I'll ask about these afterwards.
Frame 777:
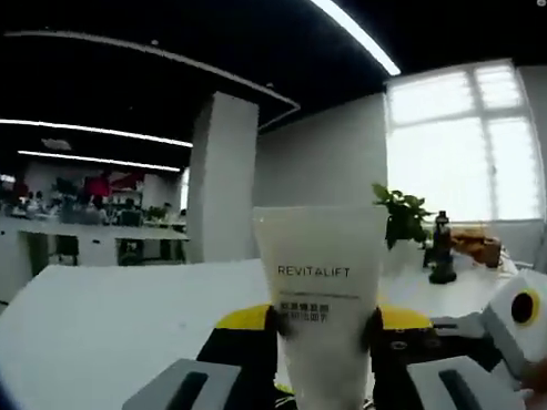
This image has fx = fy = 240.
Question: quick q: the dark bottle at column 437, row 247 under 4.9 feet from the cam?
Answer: Yep

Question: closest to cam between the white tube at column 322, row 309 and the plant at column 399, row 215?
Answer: The white tube

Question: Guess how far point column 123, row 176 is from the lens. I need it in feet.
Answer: 16.6 feet

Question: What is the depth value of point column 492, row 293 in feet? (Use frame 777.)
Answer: 1.3 feet

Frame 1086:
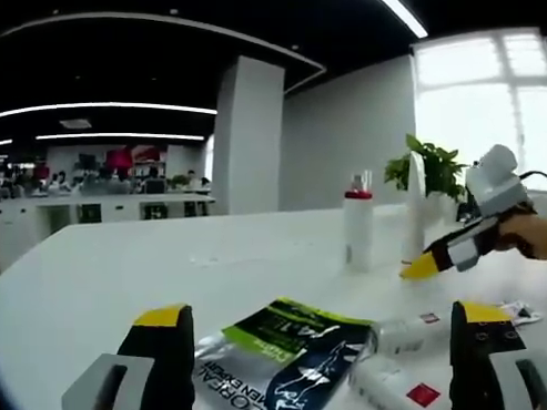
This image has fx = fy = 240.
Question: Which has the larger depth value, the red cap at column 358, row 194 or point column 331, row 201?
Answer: Point column 331, row 201

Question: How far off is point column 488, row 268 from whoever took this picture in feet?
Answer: 0.9 feet

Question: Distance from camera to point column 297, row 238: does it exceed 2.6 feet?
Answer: Nope

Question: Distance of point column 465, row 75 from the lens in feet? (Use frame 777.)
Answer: 5.2 feet

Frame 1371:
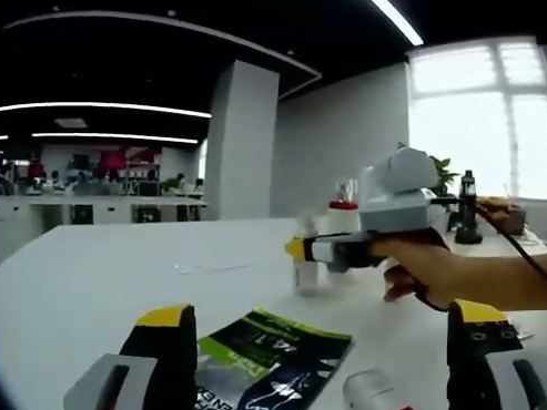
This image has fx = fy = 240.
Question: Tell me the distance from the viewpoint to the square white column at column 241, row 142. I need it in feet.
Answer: 9.2 feet

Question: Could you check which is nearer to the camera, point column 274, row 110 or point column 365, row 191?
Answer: Point column 365, row 191

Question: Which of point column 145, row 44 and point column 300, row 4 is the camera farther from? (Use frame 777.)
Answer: Point column 145, row 44

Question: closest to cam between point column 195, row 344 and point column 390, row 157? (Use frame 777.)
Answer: Point column 195, row 344

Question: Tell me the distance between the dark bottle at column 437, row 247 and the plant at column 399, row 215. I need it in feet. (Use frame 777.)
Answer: 0.8 feet

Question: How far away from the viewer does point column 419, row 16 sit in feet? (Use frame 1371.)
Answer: 4.8 feet

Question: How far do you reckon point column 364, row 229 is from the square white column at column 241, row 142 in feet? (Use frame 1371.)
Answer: 9.0 feet

